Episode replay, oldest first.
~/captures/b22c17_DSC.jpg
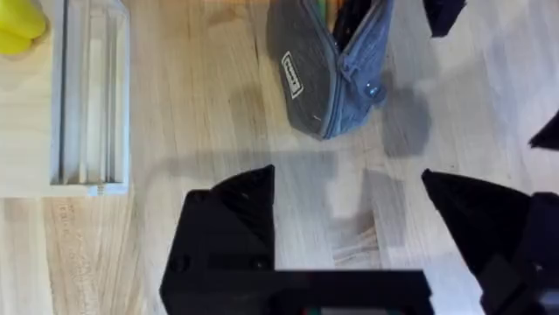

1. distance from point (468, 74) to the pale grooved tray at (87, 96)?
Approximately 0.373 m.
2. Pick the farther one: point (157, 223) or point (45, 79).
Point (157, 223).
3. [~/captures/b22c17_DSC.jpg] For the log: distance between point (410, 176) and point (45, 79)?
Approximately 0.339 m.
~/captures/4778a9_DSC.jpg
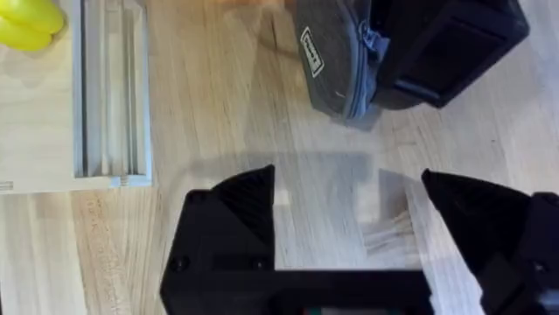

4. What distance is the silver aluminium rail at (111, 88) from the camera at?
Approximately 0.295 m.
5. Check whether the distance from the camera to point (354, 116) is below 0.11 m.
No.
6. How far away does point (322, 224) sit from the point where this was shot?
Approximately 0.298 m.
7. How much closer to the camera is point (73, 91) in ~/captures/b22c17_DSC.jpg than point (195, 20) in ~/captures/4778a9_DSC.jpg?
0.044 m.
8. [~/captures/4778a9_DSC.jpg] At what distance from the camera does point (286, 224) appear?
Approximately 0.300 m.
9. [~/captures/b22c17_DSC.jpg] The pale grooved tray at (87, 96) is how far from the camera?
Approximately 0.289 m.
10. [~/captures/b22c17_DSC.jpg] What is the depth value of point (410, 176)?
Approximately 0.319 m.
